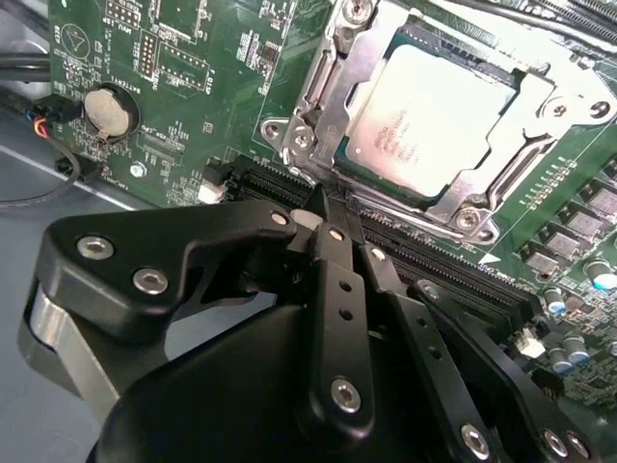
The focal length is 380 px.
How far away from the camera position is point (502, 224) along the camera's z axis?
148mm

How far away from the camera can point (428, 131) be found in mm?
128

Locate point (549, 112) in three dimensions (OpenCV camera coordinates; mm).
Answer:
(76, -37, 118)

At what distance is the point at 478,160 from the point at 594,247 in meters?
0.061

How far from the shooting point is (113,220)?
0.078 m

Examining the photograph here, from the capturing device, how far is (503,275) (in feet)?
0.528

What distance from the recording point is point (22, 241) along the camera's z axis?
0.486 ft

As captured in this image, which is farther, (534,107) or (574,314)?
(574,314)

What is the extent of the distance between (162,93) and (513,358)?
7.19 inches

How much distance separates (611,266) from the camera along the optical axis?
14.7cm

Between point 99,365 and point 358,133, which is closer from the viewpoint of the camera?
point 99,365

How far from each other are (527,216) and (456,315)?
2.37 inches

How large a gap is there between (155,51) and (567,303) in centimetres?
19.3

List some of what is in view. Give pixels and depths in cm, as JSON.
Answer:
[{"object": "thin silver metal cpu cover", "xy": [506, 140], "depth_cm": 12.5}, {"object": "round silver coin battery", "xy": [109, 110], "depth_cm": 15.4}]

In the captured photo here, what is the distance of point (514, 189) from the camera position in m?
0.135

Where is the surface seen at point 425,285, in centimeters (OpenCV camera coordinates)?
(3.8, 1.8, 12.2)

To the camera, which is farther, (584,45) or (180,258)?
(584,45)

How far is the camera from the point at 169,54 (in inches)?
5.58
